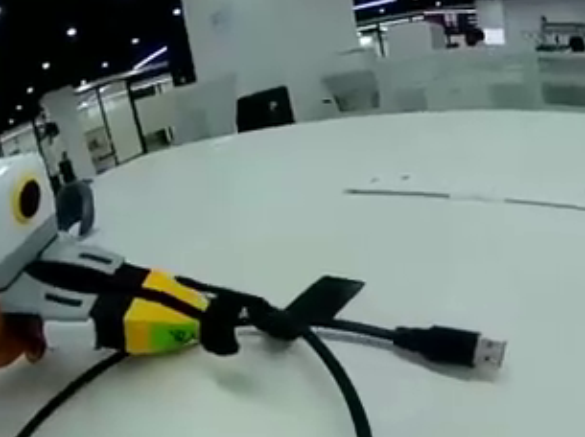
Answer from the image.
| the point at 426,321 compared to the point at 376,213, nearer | point at 426,321 |
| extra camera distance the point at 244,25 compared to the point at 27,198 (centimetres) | 265 |
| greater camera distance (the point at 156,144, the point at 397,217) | point at 156,144 |
